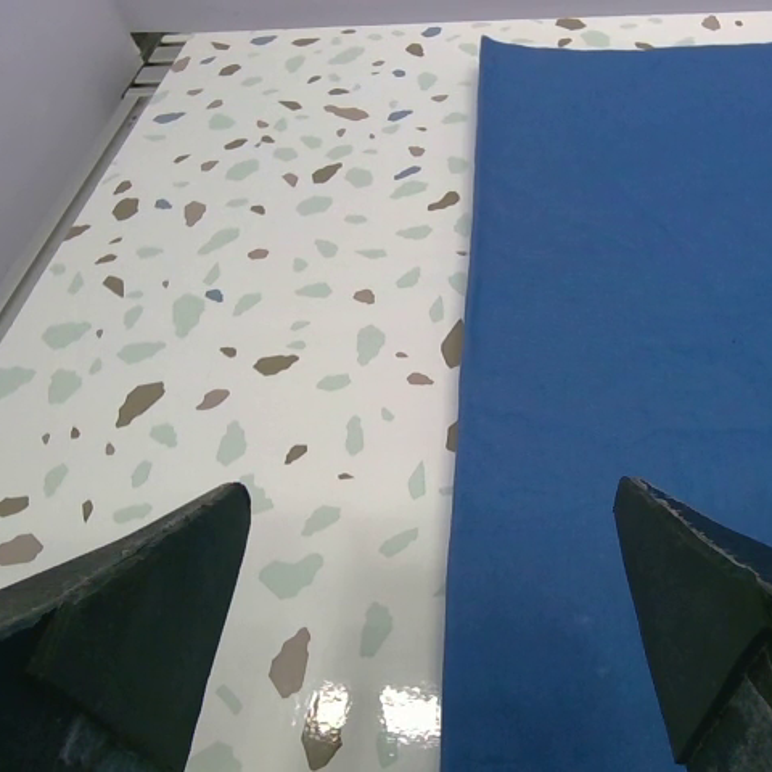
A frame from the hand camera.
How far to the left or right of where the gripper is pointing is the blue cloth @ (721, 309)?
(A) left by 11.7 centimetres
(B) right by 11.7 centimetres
B
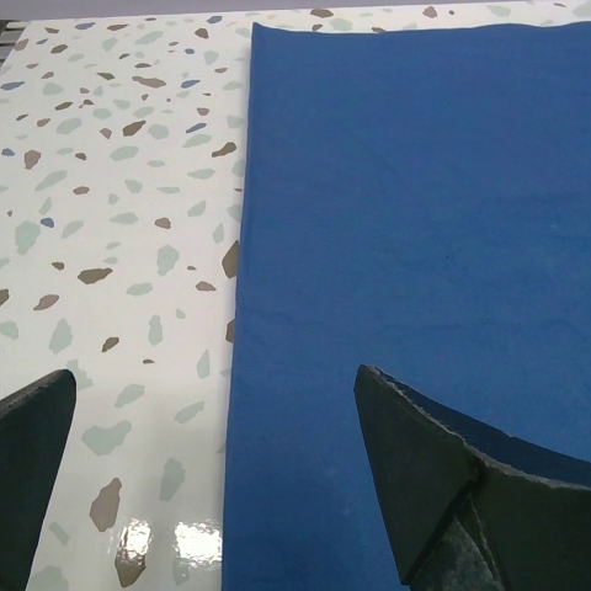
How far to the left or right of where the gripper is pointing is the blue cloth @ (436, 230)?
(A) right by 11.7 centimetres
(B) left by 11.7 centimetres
A
